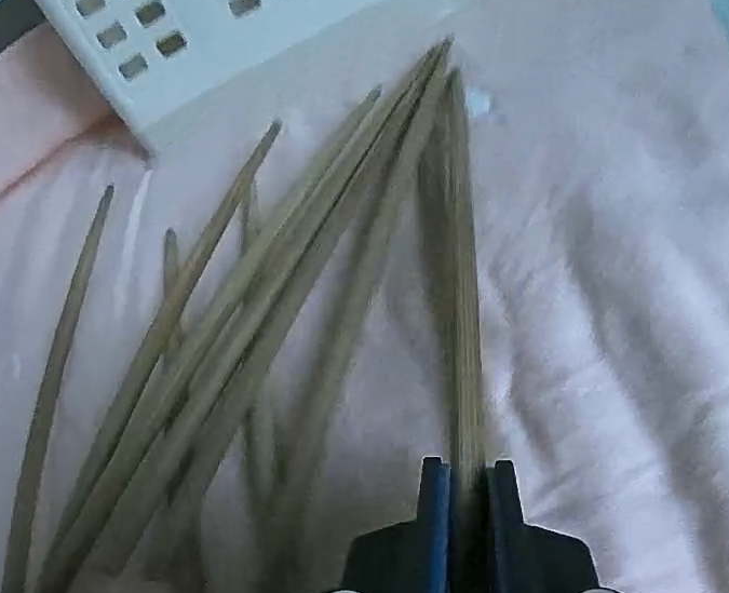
What's the distance from my viewpoint to point (639, 543)?
=> 12.0 centimetres
Say the depth of point (201, 240).
=> 26.0 centimetres
does point (638, 365) sit further than 8.5 centimetres away from the lens
Return a boolean.
=> true
